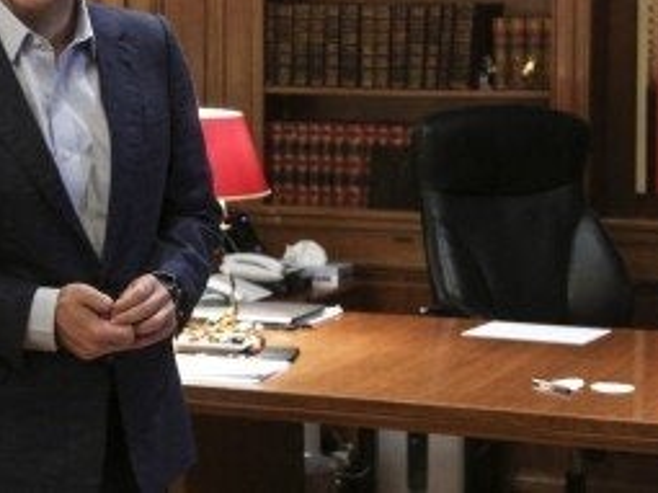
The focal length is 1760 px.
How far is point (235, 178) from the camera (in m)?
3.975
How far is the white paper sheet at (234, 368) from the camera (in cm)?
310.7
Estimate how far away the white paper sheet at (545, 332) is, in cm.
345.3
